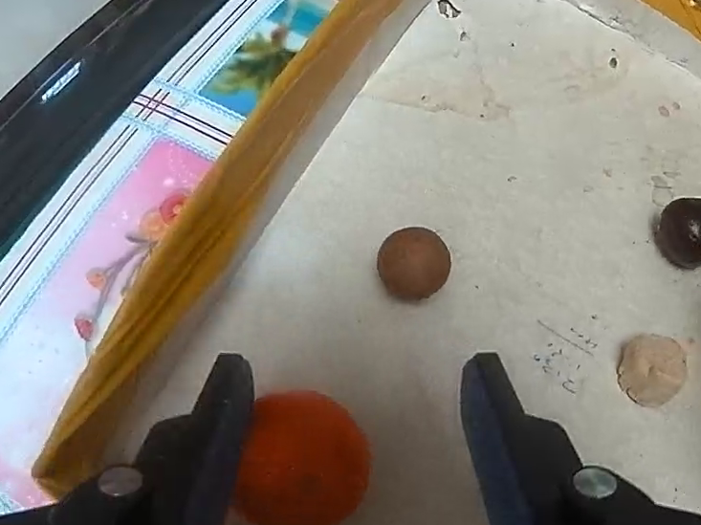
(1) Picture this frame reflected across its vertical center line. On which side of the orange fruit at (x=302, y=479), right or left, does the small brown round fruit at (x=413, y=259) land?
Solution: Left
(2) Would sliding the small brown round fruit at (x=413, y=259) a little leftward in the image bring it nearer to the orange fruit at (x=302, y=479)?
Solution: Yes
